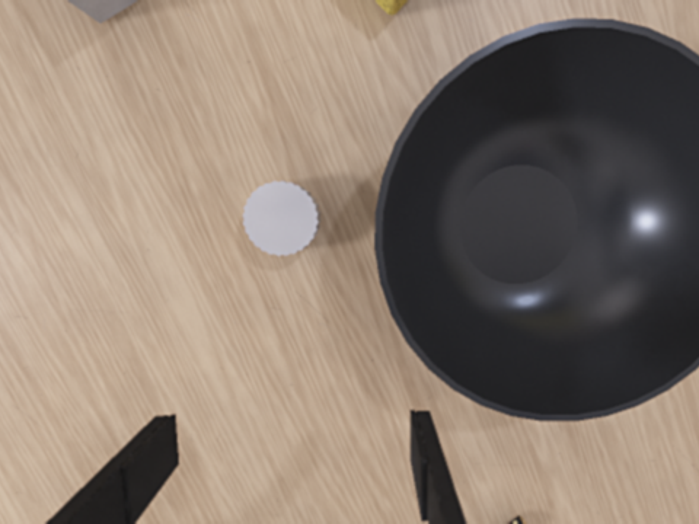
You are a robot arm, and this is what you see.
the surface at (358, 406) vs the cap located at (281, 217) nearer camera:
cap located at (281, 217)
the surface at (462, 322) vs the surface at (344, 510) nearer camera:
surface at (462, 322)
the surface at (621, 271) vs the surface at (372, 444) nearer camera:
surface at (621, 271)
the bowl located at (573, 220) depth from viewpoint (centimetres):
21
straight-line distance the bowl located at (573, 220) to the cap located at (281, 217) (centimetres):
15
